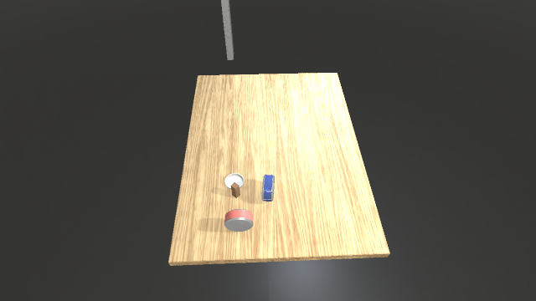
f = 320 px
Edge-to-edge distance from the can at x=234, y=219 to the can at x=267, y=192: 6.4 cm
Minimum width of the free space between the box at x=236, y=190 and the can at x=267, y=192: 7.5 cm
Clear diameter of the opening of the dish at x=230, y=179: 6.0 cm
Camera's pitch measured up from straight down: 40 deg
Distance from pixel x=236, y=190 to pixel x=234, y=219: 12.7 cm
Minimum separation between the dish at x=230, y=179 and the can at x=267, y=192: 6.9 cm
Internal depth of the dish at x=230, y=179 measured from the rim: 0.9 cm
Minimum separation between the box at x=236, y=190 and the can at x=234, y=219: 8.4 cm
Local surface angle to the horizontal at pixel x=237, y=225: 90 deg
